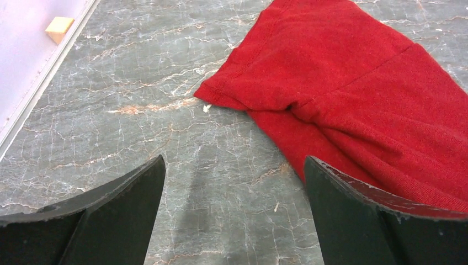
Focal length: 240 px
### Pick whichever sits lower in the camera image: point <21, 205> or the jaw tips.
Point <21, 205>

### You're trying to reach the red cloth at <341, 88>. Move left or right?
Right

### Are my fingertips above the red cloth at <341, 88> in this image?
No

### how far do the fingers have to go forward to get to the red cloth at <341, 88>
60 mm

